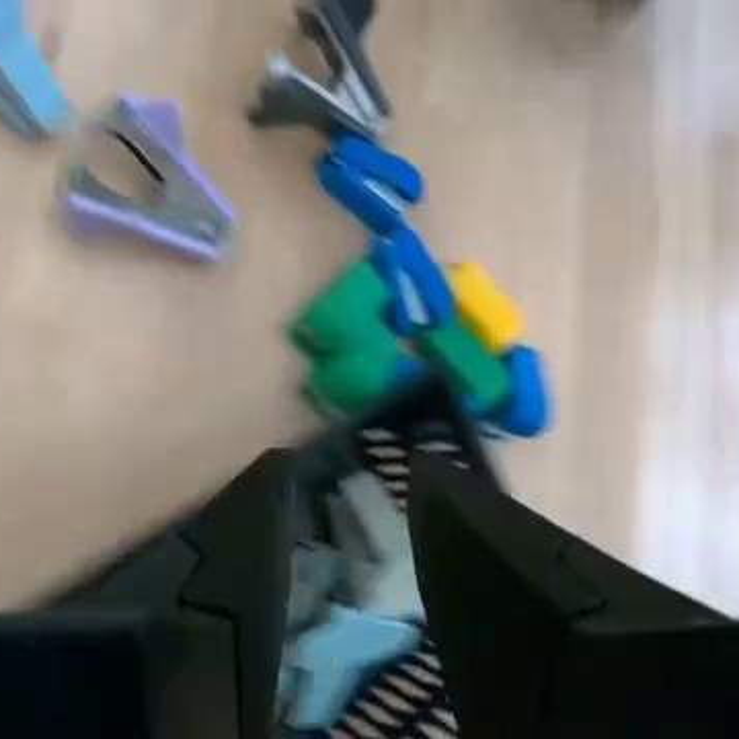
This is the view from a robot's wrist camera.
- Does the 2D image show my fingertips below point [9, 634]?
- No.
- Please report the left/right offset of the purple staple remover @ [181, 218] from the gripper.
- Left 4.8 cm.
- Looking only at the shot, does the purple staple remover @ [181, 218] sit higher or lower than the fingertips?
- Higher.
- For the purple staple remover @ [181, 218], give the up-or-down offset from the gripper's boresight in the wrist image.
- Up 2.5 cm.
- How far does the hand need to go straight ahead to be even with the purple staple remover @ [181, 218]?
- 12.4 cm.
